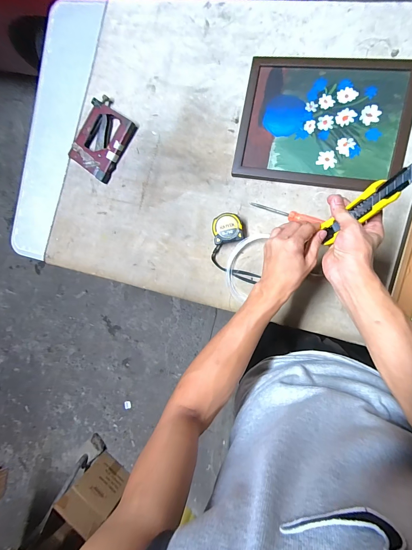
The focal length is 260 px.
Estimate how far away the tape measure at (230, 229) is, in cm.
59.8
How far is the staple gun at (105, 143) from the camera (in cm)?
67.8
